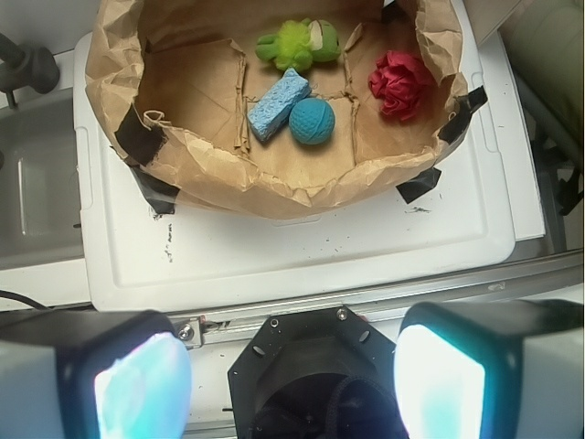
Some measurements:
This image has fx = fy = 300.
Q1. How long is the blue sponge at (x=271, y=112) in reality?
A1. 6.4 cm

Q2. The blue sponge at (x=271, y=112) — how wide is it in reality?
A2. 2.6 cm

